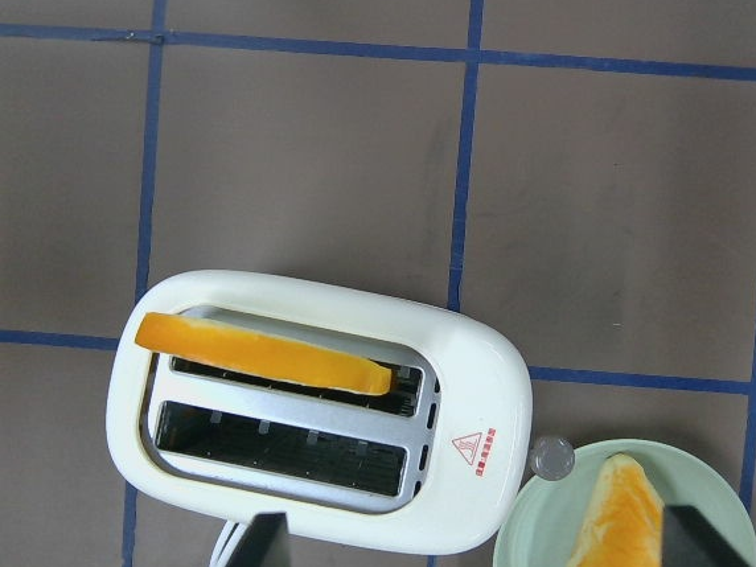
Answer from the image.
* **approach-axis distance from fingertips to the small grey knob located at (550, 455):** 16.3 centimeters
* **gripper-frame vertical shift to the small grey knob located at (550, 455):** Down: 3.9 centimeters
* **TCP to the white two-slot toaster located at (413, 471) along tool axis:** 15.2 centimeters
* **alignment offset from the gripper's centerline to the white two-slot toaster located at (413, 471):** Left: 1.9 centimeters / down: 4.4 centimeters
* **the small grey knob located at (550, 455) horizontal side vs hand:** Right
